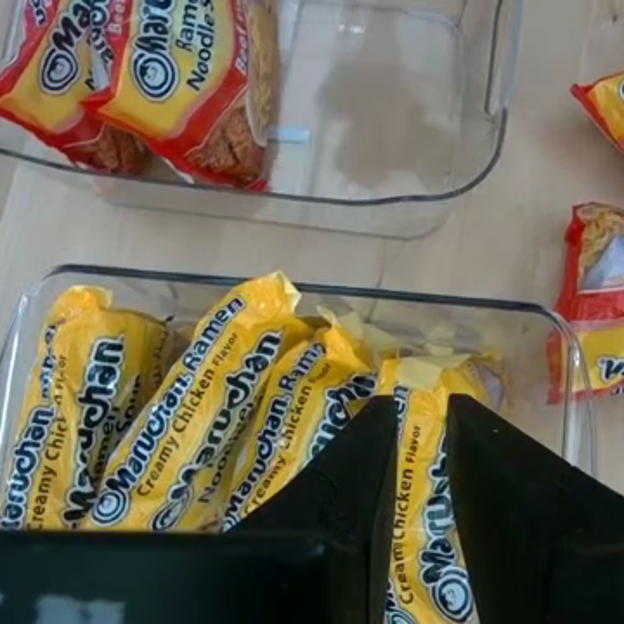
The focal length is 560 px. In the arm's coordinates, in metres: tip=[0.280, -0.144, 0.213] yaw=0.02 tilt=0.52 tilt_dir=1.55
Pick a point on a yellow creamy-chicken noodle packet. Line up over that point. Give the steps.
Yellow creamy-chicken noodle packet: pixel (416, 505)
Spot straight below the gripper: (376, 414)
Gap right in the image ≈ 0.012 m
Gap up in the image ≈ -0.035 m
Image right, in the arm's axes = (cos(yaw), sin(yaw)) = (cos(0.02), sin(0.02)) = (1.000, 0.020)
Image up, in the arm's axes = (-sin(yaw), cos(yaw)) = (-0.020, 1.000)
Move = gap right * image right + gap up * image up = 0.012 * (1.000, 0.020) + (-0.035) * (-0.020, 1.000) = (0.013, -0.035) m
Goal = tip + move = (0.280, -0.144) + (0.013, -0.035) = (0.293, -0.179) m
Distance to move = sqrt(0.013^2 + (-0.035)^2) = 0.037 m
Lined up before the move (within 0.02 m)? 0.037 >= 0.02, so no
